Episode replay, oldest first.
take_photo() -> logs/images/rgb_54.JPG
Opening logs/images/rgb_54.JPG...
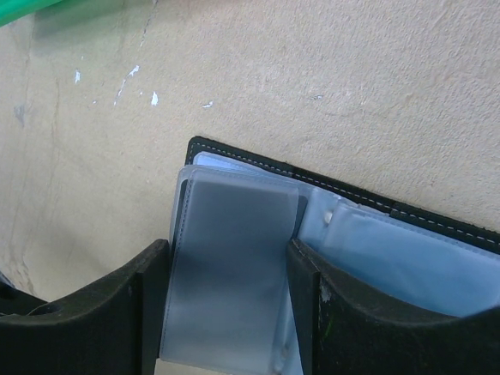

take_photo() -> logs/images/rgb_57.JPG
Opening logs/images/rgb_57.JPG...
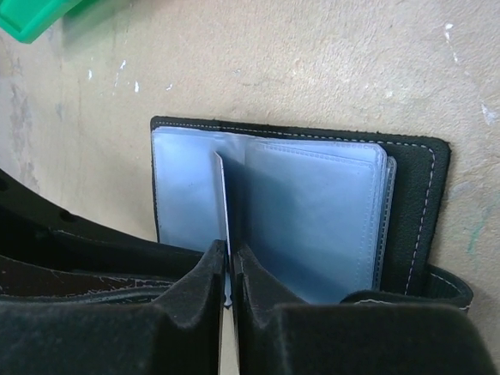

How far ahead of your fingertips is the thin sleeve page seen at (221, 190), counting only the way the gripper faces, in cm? 2.9 centimetres
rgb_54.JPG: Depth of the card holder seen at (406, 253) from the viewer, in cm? 11.6 centimetres
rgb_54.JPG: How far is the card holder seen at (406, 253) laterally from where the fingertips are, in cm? right 6.2 centimetres
